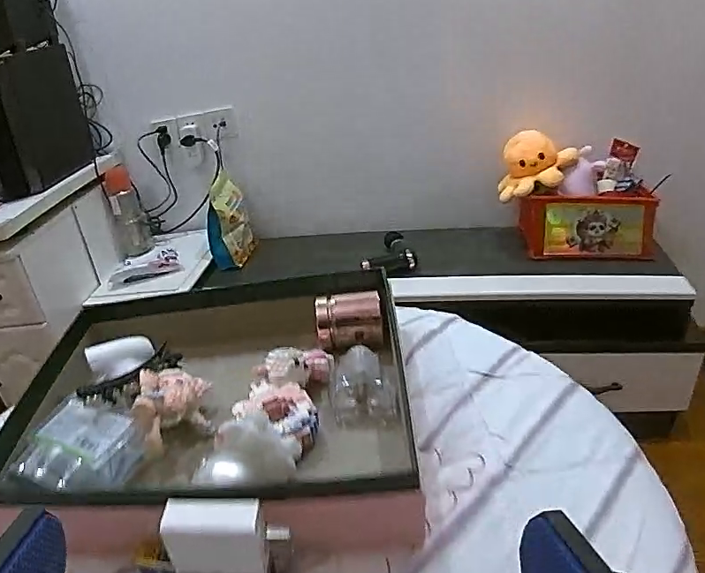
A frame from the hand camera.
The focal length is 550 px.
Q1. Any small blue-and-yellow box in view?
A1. yes

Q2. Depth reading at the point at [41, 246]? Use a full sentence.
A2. From where the picture was taken, the point at [41, 246] is about 1131mm away.

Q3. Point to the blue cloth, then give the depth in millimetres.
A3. I don't see any blue cloth in this image.

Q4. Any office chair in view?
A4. no

